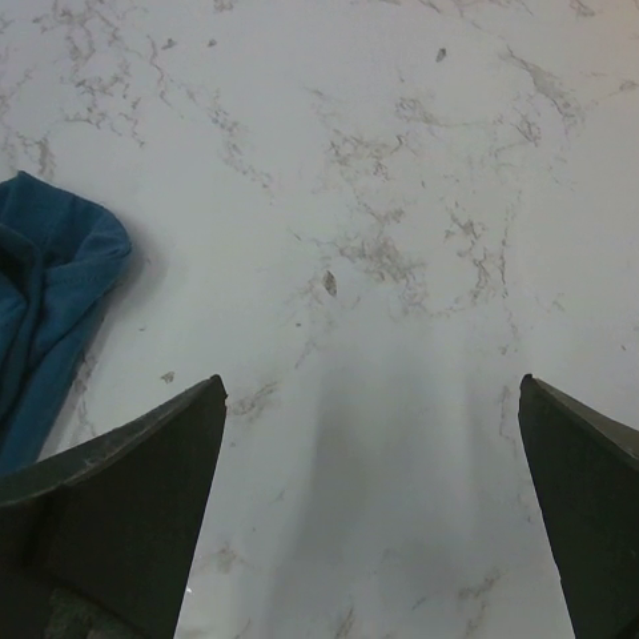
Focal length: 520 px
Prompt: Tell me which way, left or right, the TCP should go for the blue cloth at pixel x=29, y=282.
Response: Left.

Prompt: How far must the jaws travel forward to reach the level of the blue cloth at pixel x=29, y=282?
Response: 2.6 inches.

